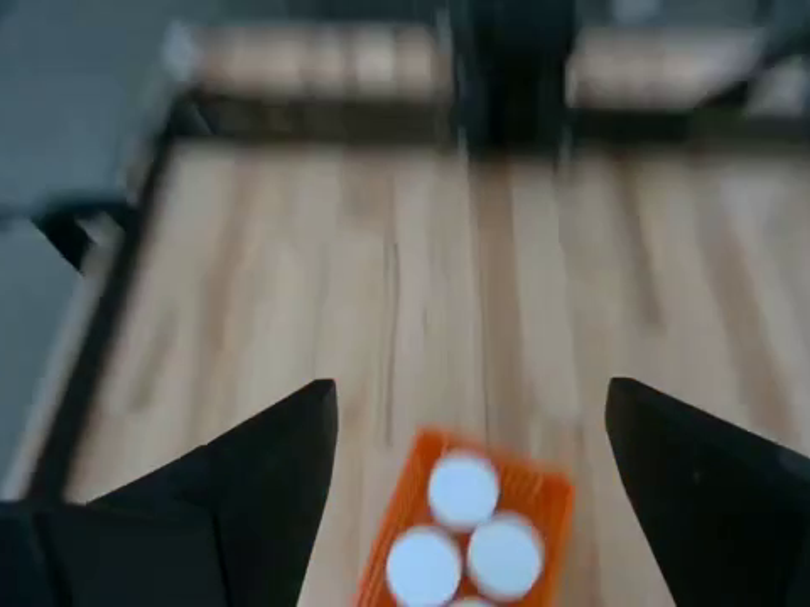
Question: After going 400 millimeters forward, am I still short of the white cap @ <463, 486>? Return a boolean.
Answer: false

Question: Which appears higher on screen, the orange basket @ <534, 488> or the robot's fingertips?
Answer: In the picture, the robot's fingertips appear higher than the orange basket @ <534, 488>.

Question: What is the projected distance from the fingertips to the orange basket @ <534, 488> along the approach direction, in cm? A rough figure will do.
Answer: Depth-wise, along the approach, the orange basket @ <534, 488> lies in front of the fingers by 21 centimeters.

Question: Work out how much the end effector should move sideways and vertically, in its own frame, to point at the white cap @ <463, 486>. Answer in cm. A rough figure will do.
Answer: To line the gripper up with the white cap @ <463, 486> in its own frame, it should move 1 centimeter to the right and 16 centimeters down.

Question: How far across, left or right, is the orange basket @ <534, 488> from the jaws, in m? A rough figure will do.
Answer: In the left-right direction, the orange basket @ <534, 488> is displaced from the claw by 0.06 meters to the right.

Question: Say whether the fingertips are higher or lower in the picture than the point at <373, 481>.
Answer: In the picture, the fingertips appear higher than the point at <373, 481>.

